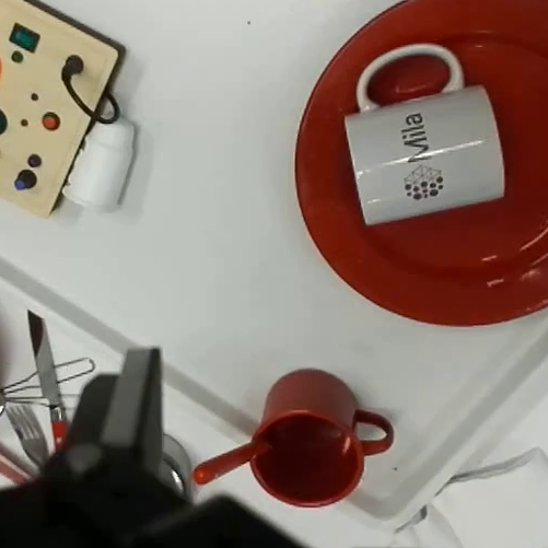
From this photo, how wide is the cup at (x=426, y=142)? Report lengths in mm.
96 millimetres, roughly.
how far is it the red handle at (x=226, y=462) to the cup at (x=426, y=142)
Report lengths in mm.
About 271 millimetres.
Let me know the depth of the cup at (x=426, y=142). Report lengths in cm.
Maybe 53.7 centimetres.
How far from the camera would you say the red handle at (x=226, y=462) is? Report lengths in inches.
Approximately 23.6 inches.
